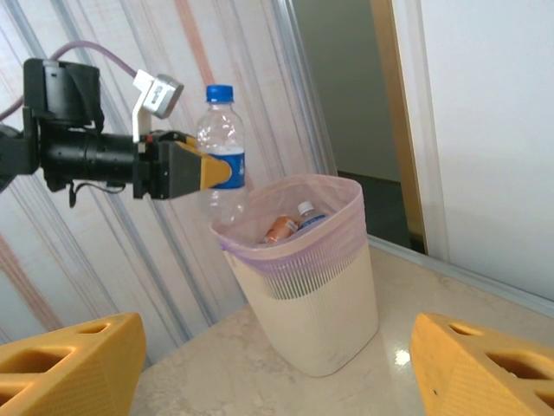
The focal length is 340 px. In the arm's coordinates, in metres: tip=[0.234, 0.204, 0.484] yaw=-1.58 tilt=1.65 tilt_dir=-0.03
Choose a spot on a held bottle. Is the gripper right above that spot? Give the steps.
Held bottle: pixel (221, 152)
Going straight down, the gripper lands: below the picture
Gap right in the picture ≈ -0.067 m
Gap up in the picture ≈ 0.297 m
Picture right, in the arm's axes = (cos(yaw), sin(yaw)) = (cos(-1.58), sin(-1.58)) = (-0.009, -1.000)
Picture up, in the arm's axes = (-sin(yaw), cos(yaw)) = (1.000, -0.009)
Move = gap right · picture right + gap up · picture up = -0.067 · (-0.009, -1.000) + 0.297 · (1.000, -0.009) = (0.298, 0.064) m
Target = tip + move = (0.234, 0.204) + (0.298, 0.064) = (0.532, 0.268) m
Length of the move = √(0.298² + 0.064²) = 0.305 m
Lined up (within 0.02 m)? 0.305 ≥ 0.02, so no
